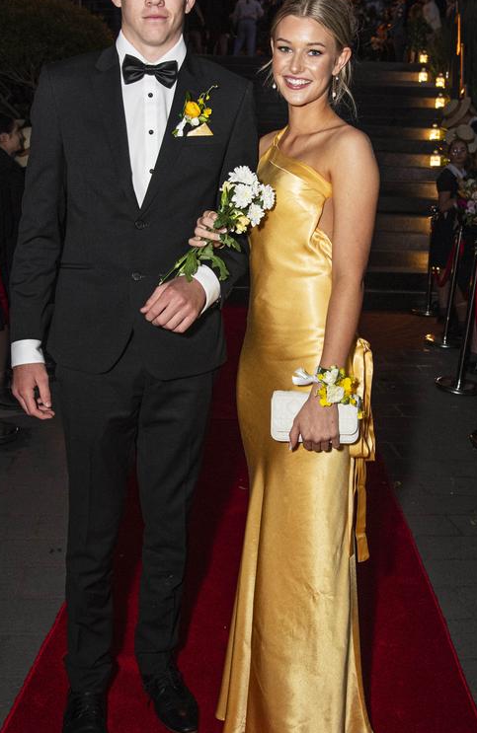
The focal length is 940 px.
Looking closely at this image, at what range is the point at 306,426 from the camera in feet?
9.08

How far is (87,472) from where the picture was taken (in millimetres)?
3012

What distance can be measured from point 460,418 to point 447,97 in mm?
11066

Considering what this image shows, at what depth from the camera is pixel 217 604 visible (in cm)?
422

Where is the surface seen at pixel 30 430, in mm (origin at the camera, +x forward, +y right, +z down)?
(6739, -1497, 461)

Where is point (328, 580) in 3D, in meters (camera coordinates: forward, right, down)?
(2.93, 0.28, 0.67)

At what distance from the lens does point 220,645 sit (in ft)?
12.7

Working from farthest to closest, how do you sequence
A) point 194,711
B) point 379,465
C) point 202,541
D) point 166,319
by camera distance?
point 379,465 > point 202,541 > point 194,711 > point 166,319

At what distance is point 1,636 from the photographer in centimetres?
395

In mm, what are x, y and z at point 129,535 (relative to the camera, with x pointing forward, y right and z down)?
(4915, -568, 883)

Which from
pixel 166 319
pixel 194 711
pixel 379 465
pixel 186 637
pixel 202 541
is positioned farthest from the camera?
pixel 379 465

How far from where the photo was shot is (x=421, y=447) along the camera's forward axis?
667 centimetres

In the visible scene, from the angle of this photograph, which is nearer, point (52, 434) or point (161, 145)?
point (161, 145)

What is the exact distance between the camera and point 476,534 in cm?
522

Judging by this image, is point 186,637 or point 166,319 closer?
point 166,319

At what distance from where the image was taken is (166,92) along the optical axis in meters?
2.87

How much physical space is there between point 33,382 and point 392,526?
292 centimetres

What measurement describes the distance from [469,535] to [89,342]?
121 inches

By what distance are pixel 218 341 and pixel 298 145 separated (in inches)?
26.4

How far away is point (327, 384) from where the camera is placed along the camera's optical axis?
274 centimetres

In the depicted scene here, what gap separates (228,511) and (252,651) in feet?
7.37

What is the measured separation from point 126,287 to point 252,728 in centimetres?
149
